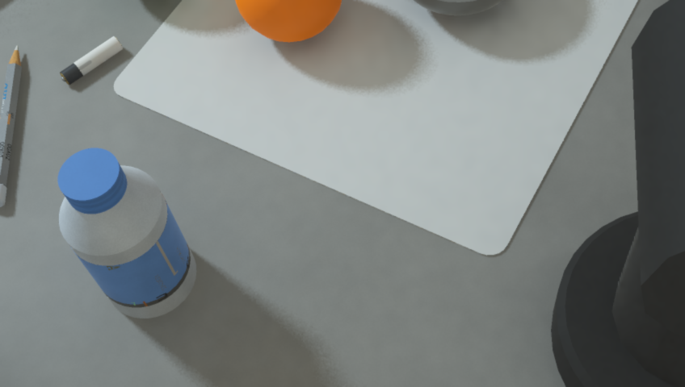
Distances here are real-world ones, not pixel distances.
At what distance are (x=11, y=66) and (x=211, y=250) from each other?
203 millimetres

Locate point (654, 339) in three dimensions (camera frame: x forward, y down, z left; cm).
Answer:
(41.3, 6.6, -14.1)

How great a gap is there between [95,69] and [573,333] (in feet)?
1.185

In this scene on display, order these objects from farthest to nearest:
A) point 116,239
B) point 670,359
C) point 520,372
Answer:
point 520,372, point 116,239, point 670,359

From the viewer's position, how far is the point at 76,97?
61.0 cm

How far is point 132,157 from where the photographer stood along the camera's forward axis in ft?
1.902

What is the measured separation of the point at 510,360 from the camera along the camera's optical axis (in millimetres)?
486

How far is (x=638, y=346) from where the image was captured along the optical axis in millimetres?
433

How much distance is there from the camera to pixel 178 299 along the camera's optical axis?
517mm

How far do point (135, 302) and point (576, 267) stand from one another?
0.236 metres

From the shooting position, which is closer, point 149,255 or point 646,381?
point 646,381

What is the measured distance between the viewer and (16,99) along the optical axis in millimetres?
606

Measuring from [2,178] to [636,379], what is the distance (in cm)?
38.8

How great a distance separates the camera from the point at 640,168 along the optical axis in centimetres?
33.7

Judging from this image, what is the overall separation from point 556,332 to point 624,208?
104mm

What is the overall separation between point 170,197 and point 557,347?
246 millimetres

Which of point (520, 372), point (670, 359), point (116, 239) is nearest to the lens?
point (670, 359)

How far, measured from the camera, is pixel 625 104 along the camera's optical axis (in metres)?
0.565

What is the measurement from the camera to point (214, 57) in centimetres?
61.5

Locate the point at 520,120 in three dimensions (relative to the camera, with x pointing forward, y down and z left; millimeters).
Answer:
(565, -45, -110)

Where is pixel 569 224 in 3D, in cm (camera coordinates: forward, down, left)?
(52.5, 1.8, -13.0)

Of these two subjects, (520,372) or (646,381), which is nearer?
(646,381)
